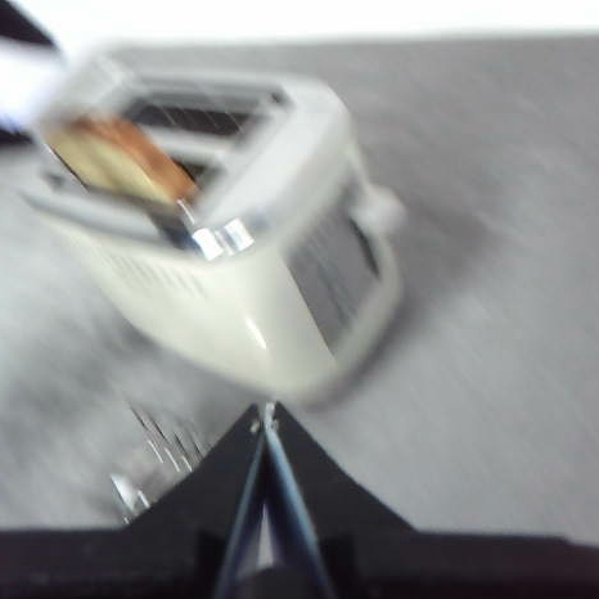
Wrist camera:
fingertips to the bread, full move in tool frame pls
97 mm left, 33 mm up and 259 mm forward

How far is the toaster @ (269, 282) in front of your fingers, counting only the gripper's forward direction?
Around 214 mm

